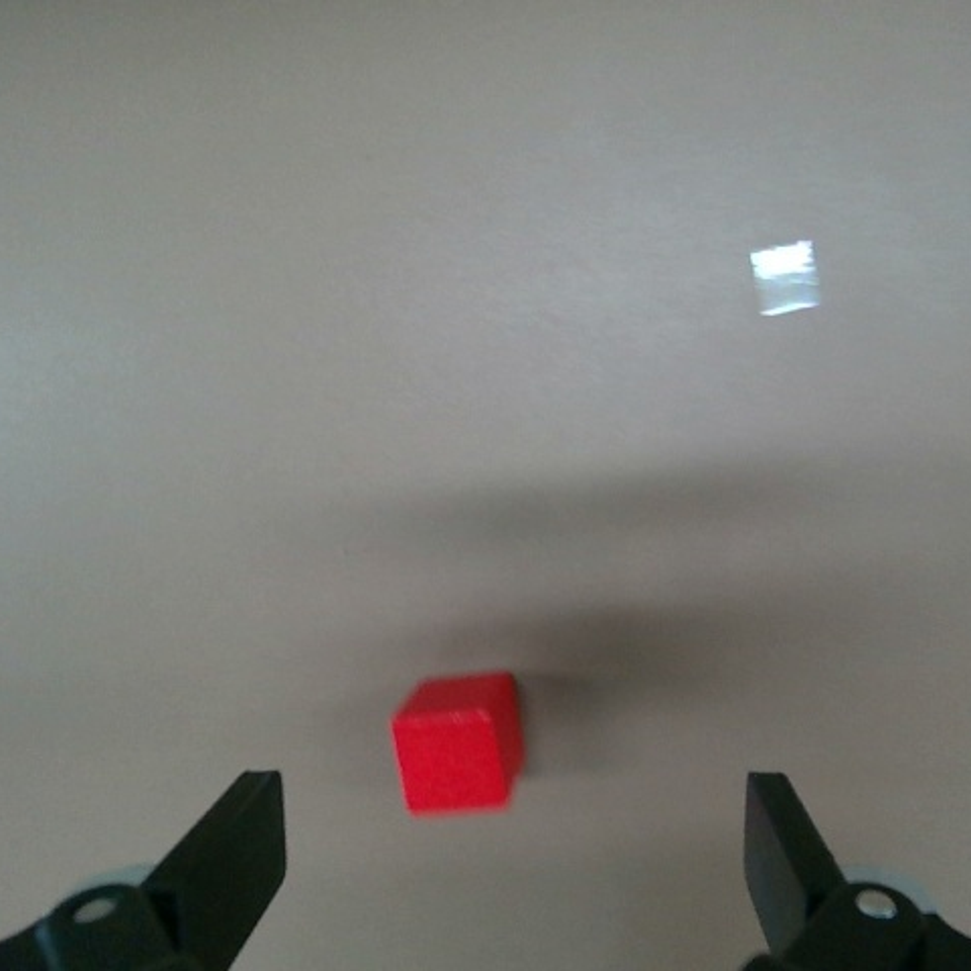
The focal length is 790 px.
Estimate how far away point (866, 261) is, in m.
0.345
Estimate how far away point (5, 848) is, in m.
0.437
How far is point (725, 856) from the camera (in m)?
0.396
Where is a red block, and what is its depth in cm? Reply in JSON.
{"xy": [460, 739], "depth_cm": 35.1}
